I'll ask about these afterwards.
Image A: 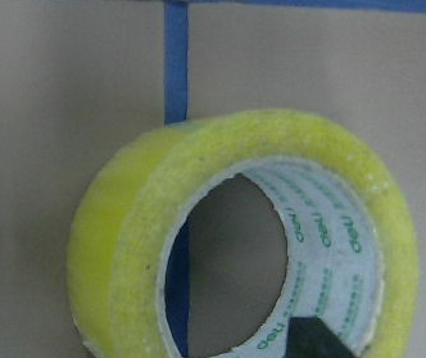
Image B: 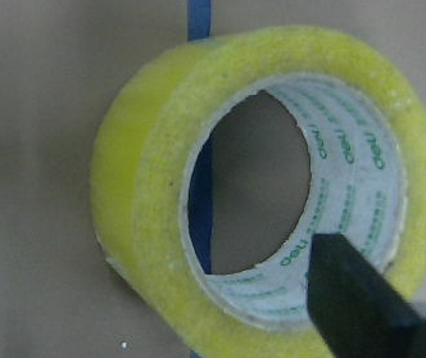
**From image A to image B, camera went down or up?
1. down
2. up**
1.

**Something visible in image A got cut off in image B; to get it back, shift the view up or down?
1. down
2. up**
2.

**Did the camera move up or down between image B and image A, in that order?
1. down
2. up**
2.

